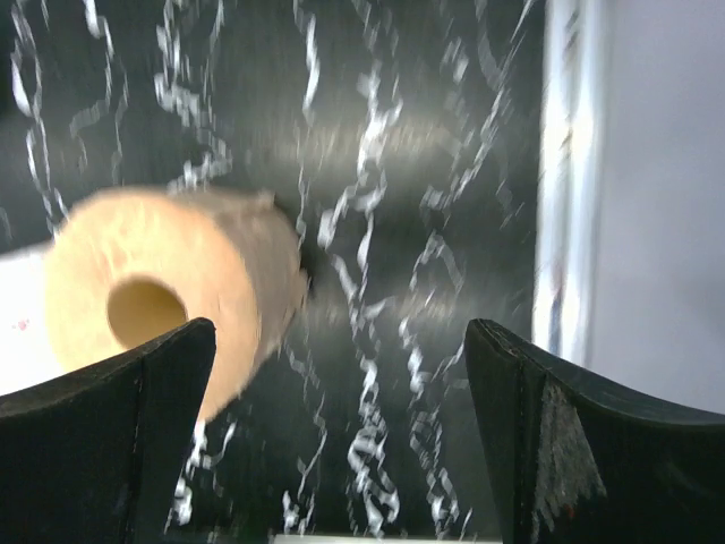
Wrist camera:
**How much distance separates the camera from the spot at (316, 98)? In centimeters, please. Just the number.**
28.5

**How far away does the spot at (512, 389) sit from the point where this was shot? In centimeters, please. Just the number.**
10.5

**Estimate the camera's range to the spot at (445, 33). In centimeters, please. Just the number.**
27.3

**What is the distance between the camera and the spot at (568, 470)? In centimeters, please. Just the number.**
7.9

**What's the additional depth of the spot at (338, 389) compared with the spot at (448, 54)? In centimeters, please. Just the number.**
5.0

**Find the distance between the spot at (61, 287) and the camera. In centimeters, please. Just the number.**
20.9

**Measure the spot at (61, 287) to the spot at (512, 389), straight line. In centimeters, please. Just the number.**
20.8

